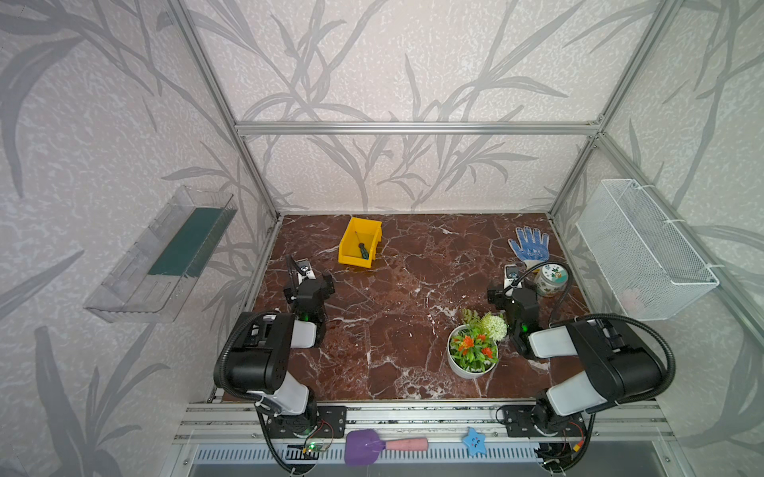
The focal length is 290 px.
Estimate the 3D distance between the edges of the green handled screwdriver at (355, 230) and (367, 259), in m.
0.152
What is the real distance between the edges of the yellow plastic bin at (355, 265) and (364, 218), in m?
0.184
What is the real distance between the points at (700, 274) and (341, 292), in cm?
93.6
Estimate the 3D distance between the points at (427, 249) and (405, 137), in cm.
41.6
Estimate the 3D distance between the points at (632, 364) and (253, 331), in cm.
63.1
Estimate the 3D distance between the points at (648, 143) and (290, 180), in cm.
116.7
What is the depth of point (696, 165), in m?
0.680
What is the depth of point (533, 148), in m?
1.056
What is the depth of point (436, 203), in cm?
124.8
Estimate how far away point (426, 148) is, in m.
1.051
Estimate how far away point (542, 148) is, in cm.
105.7
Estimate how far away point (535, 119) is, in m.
0.969
